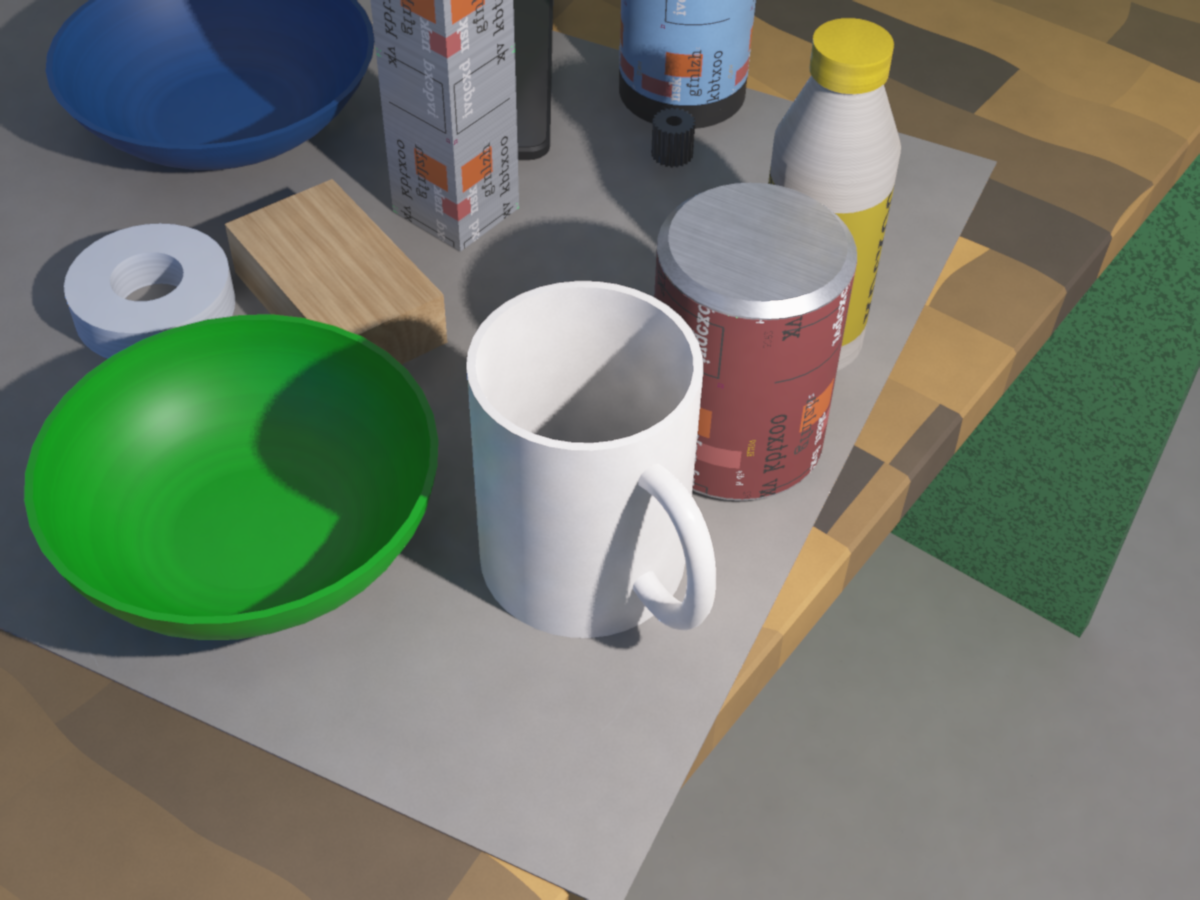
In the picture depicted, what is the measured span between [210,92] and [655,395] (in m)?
0.35

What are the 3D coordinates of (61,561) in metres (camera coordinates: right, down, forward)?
(-0.190, 0.039, 0.559)

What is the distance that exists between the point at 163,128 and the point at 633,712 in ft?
1.33

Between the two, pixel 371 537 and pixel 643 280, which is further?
pixel 643 280

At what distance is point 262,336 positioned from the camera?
2.118 ft

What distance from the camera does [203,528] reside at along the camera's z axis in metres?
0.62

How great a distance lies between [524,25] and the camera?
84.7 cm

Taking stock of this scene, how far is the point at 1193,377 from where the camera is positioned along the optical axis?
122.5 cm

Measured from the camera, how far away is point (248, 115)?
79.8 cm

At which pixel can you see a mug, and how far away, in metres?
(589, 502), 0.536 metres

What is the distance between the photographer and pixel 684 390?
0.57 m

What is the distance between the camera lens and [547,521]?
21.54 inches

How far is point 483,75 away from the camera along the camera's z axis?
68.3 centimetres

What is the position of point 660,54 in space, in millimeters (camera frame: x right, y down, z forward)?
(30, -193, 772)

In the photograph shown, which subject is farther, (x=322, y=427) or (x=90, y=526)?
(x=322, y=427)

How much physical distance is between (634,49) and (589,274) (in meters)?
0.13

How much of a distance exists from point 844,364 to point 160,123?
1.198ft

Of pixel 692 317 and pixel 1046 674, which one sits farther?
pixel 1046 674
